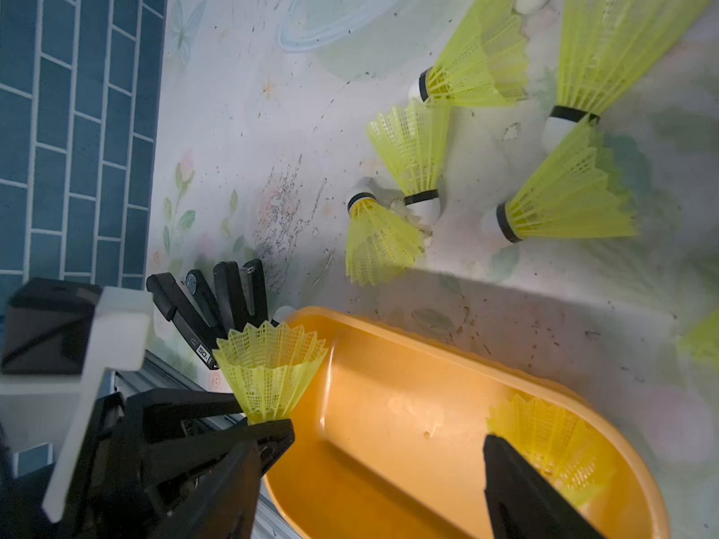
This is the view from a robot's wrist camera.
**camera to the point at (x=370, y=207) distance pls
Tell me briefly.**
The point at (x=370, y=207) sits 24.8 cm from the camera.

**camera to the point at (x=393, y=444) distance pls
Tell me briefly.**
The point at (x=393, y=444) sits 25.7 cm from the camera.

**camera to the point at (x=304, y=273) distance pls
Tell me briefly.**
The point at (x=304, y=273) sits 32.5 cm from the camera.

